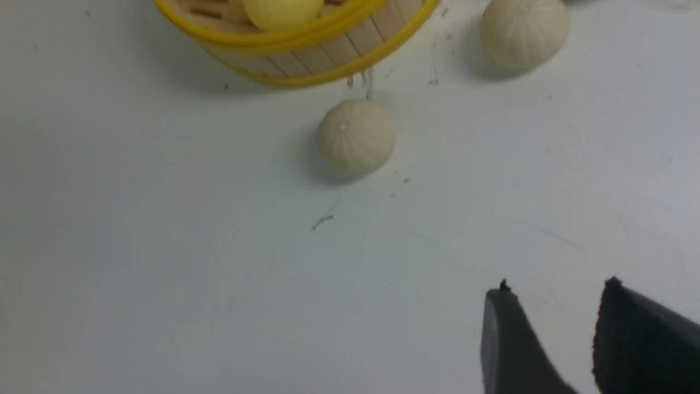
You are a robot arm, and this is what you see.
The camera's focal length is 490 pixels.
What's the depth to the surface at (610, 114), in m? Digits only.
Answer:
0.287
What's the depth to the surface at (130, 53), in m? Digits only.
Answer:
0.419
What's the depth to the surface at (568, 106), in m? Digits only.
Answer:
0.296
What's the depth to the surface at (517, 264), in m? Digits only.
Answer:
0.284
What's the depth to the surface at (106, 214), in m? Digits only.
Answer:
0.386
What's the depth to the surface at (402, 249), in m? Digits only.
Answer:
0.307
